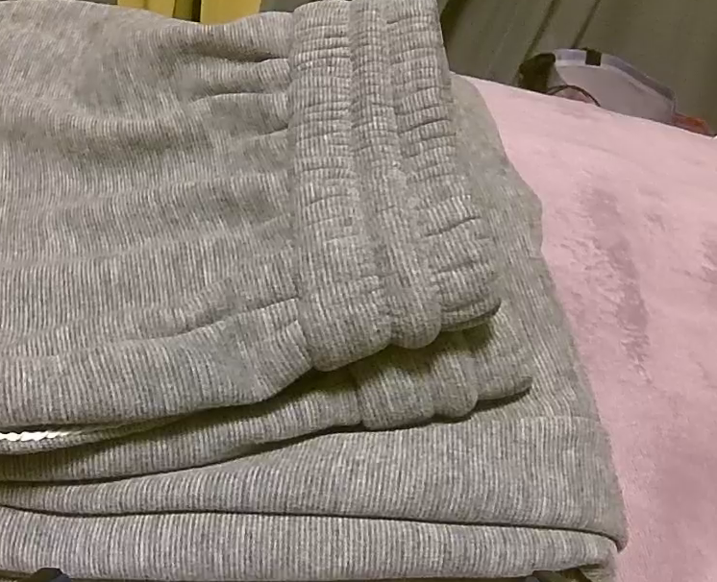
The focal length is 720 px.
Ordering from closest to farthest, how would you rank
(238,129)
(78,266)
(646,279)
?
(78,266), (238,129), (646,279)

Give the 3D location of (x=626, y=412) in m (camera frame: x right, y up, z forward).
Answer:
(0.104, -0.044, 0.259)

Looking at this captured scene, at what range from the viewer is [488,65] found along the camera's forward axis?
1.25 metres

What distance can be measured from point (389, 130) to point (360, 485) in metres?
0.10

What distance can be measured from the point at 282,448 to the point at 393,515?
0.110ft

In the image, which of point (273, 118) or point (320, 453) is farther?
point (273, 118)

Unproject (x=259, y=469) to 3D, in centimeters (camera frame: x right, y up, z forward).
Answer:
(-2.5, -4.4, 17.3)

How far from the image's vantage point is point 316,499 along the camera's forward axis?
171mm

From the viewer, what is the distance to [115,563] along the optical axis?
0.16 meters

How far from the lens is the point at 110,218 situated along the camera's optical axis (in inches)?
8.49

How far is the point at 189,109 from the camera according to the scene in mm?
243

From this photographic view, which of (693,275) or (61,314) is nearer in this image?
(61,314)

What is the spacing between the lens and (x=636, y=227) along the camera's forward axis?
370 mm

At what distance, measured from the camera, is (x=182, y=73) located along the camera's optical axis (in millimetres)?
254

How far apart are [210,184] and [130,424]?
83 mm

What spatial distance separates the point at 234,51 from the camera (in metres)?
0.25

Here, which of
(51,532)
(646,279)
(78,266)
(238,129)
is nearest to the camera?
(51,532)

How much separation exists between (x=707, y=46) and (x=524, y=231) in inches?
49.57

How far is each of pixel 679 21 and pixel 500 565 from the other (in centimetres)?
132.5

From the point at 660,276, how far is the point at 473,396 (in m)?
0.20

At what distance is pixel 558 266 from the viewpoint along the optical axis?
0.33 metres

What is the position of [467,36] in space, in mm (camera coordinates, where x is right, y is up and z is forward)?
(199, 461, 1220)

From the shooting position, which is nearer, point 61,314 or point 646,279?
point 61,314
